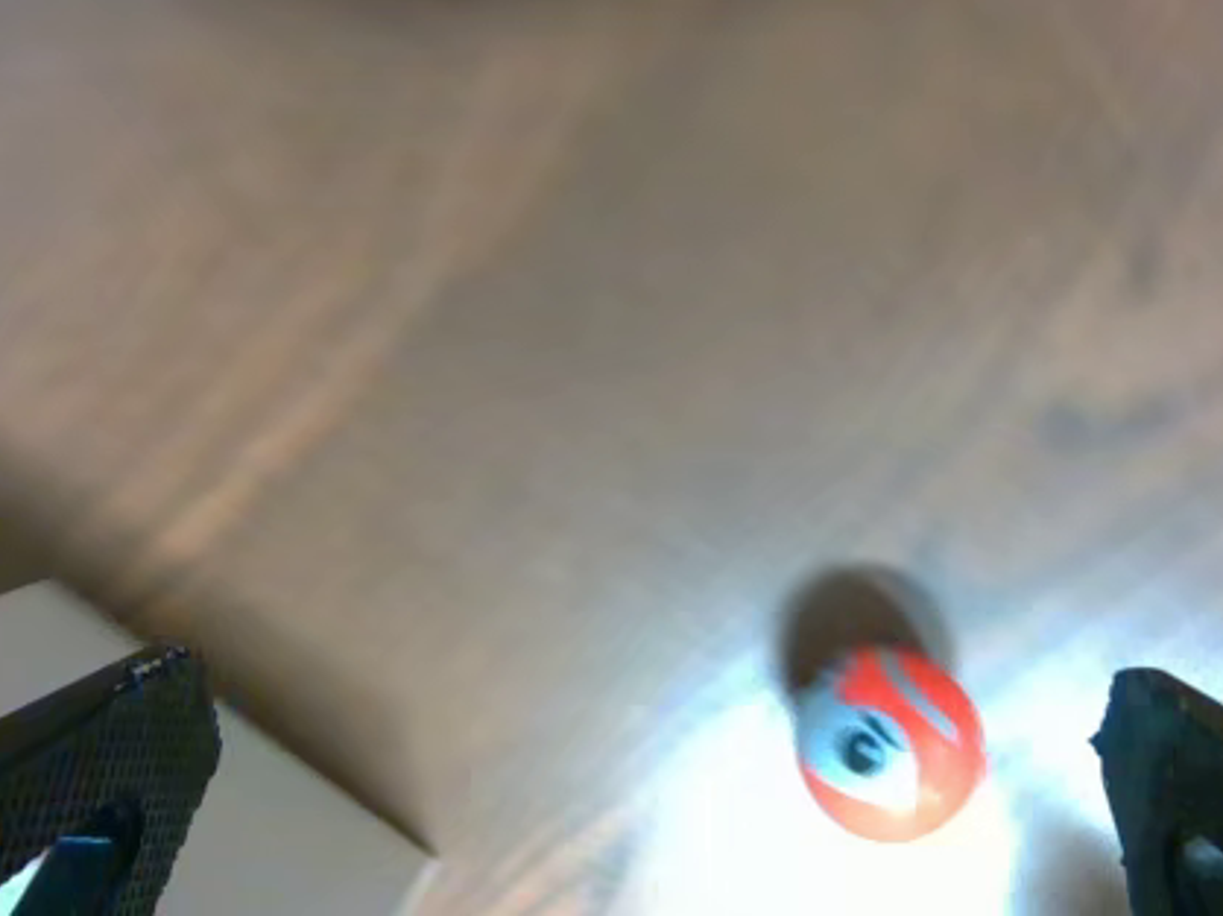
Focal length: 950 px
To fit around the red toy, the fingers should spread 5.4 cm.
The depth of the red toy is 27.4 cm.
